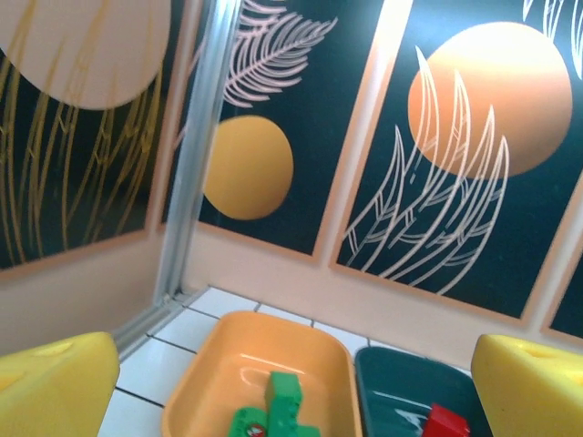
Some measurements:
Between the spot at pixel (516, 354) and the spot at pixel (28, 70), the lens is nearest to the spot at pixel (516, 354).
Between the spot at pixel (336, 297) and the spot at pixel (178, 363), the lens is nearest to the spot at pixel (178, 363).
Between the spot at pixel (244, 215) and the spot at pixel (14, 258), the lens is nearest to the spot at pixel (14, 258).
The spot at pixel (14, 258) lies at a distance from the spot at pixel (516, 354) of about 41 cm.
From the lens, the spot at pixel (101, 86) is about 39 cm away.
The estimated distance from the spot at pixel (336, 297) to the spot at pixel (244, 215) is 21 cm.
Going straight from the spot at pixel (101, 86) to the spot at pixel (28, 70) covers 9 cm.
